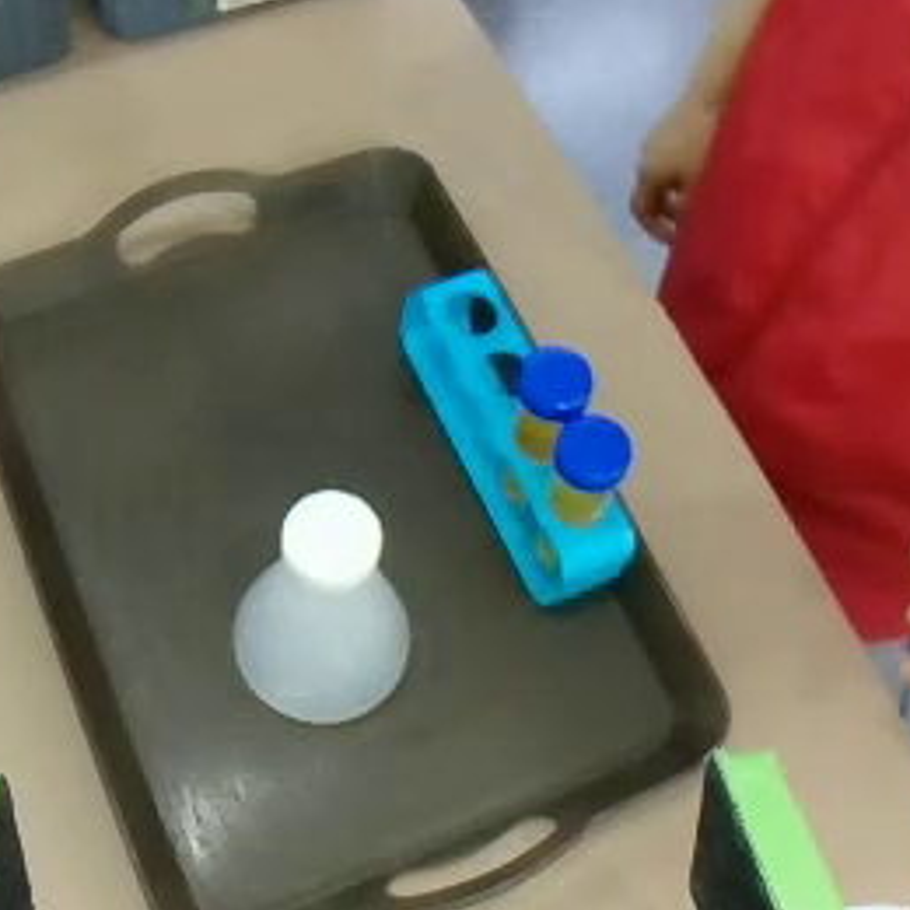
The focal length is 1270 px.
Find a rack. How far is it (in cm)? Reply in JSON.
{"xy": [467, 358], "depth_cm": 62.3}
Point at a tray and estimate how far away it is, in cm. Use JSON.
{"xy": [96, 446], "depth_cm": 65.7}
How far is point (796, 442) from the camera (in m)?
0.706
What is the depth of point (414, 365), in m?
0.674
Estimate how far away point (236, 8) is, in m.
0.806
